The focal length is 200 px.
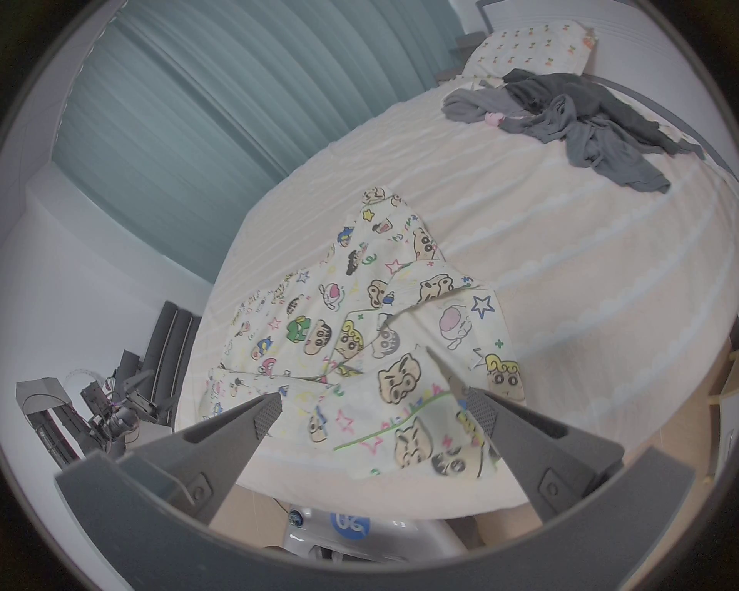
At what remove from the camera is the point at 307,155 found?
1206mm

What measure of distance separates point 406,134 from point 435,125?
0.313 feet

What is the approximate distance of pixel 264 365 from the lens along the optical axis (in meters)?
0.316

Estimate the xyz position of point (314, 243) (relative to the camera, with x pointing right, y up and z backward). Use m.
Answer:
(-0.126, 0.120, -0.442)

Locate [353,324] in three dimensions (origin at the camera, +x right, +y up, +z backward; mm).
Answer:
(-19, -36, -250)

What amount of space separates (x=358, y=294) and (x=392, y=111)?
1078mm

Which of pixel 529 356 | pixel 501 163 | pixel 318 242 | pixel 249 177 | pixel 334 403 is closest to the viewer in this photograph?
pixel 529 356

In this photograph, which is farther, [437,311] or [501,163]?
[501,163]

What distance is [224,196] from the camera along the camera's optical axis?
1323 millimetres

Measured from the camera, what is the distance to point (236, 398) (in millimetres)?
303

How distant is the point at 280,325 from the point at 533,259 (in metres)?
0.399

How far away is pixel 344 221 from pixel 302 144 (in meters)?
1.215

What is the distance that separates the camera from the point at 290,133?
1.066 metres

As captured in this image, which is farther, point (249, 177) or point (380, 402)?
point (249, 177)

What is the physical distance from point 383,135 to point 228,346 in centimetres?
84.3

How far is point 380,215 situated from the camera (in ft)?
1.105

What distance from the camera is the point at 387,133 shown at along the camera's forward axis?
1.985ft

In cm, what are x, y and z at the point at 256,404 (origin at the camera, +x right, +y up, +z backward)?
(-4.6, -4.4, -6.9)

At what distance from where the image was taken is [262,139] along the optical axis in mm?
1056

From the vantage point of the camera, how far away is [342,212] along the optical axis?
442mm

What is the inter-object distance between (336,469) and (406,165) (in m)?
0.560

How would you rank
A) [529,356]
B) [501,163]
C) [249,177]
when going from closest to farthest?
[529,356] < [501,163] < [249,177]

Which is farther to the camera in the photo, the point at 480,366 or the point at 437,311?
the point at 437,311
